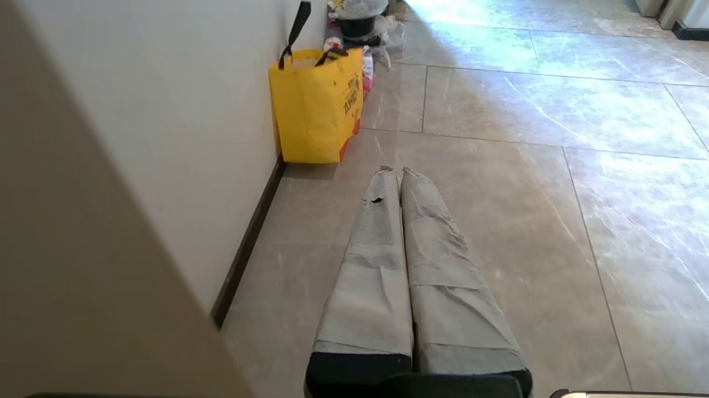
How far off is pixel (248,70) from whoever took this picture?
about 32.9 inches
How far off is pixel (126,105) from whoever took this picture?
about 19.5 inches
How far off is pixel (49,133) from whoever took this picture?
about 8.2 inches
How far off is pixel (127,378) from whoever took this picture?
about 11.3 inches
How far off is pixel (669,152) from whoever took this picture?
about 45.4 inches
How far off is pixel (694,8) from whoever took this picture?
about 62.1 inches
